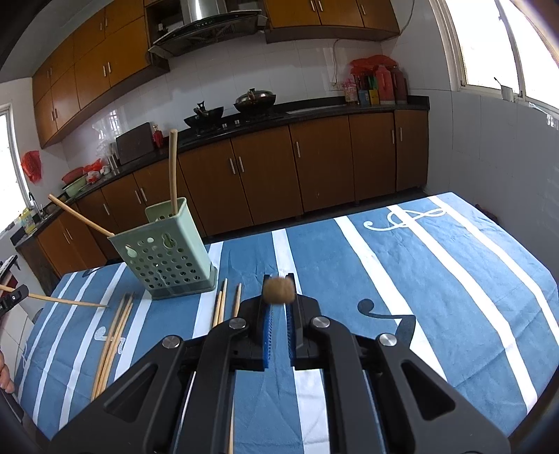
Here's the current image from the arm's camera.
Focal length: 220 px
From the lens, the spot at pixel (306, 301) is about 0.10 metres away.
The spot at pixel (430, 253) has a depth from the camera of 0.31 metres.
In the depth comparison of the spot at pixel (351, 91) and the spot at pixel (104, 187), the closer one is the spot at pixel (104, 187).
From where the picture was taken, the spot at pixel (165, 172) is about 1.33 metres away.
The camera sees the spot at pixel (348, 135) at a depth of 1.36 metres.
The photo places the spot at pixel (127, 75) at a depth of 1.05 metres.
